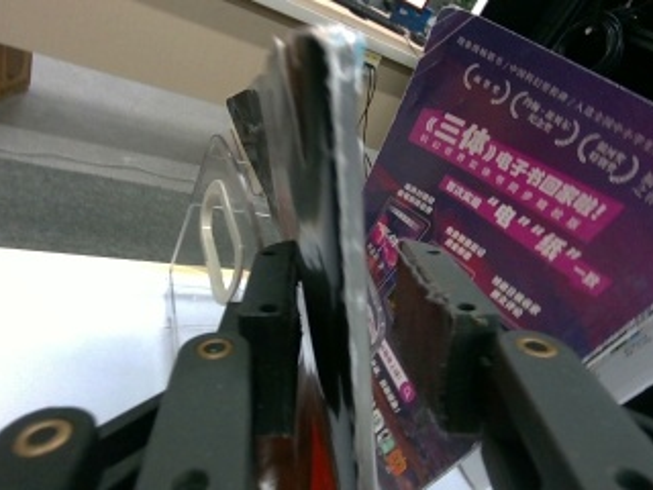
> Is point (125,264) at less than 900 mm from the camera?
yep
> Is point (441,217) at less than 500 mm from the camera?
yep
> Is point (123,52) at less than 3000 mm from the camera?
yep
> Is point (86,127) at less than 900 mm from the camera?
nope
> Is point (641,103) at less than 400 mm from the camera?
yep
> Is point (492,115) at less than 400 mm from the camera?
yep
